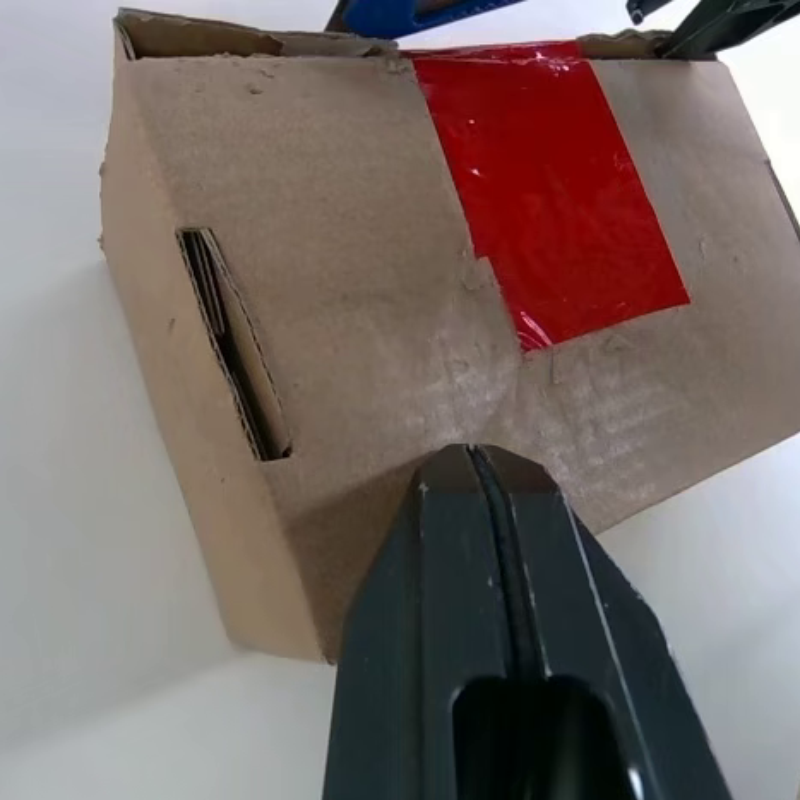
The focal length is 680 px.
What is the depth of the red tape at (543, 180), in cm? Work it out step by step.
Physical size ≈ 5.8 cm
Opposite edges: (489, 46), (603, 327)
Size in the image = √((603 − 489)² + (327 − 46)²) = 303 px
Depth = focal length × physical size / size in the image = 680 × 5.8 / 303 = 13.0 cm
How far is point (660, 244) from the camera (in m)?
0.134
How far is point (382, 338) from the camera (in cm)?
10.0
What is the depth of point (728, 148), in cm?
15.2
